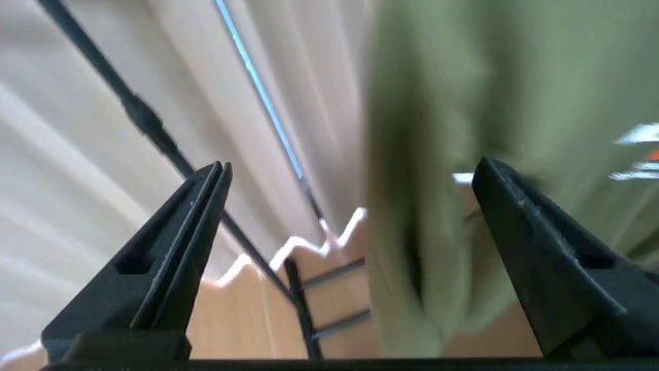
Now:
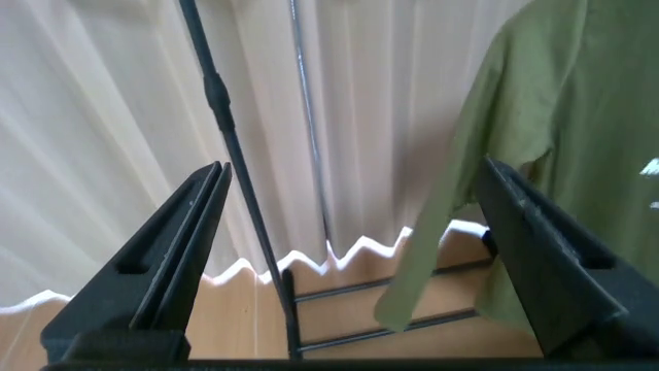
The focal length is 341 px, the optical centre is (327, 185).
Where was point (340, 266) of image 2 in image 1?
[341, 244]
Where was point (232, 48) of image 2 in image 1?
[162, 51]
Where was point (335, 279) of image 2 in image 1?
[338, 258]
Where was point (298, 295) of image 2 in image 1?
[304, 282]
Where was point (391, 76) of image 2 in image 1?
[346, 42]
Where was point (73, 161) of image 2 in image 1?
[34, 204]
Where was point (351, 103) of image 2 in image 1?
[310, 80]
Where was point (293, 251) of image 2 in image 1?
[292, 238]
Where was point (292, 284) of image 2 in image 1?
[297, 272]
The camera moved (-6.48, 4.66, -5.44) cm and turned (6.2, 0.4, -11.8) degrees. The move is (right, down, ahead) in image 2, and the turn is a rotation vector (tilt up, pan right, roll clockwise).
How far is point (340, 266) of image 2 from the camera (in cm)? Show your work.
Same point in image 1: (341, 244)
Lens distortion: small
Corrected for the turn = (341, 244) rotated by (-6.2, -0.4, 11.8) degrees = (322, 284)
Disparity in x = 322 − 340 = -18 px
Pixels from centre = 322 − 327 = -5 px
Depth = (focal length × move right − pixels from centre × move ahead) ÷ disparity = (341 × (-6.48) − (-5) × (-5.44)) ÷ (-18) = (-2209.68 − 27.2) ÷ (-18) = -2236.88 ÷ (-18) = 124.3 cm
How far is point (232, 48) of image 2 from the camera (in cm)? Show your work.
Same point in image 1: (162, 51)
Lens distortion: small
Corrected for the turn = (162, 51) rotated by (-6.2, -0.4, 11.8) degrees = (192, 62)
Disparity in x = 192 − 232 = -40 px
Pixels from centre = 192 − 327 = -135 px
Depth = (focal length × move right − pixels from centre × move ahead) ÷ disparity = (341 × (-6.48) − (-135) × (-5.44)) ÷ (-40) = (-2209.68 − 734.4) ÷ (-40) = -2944.08 ÷ (-40) = 73.6 cm
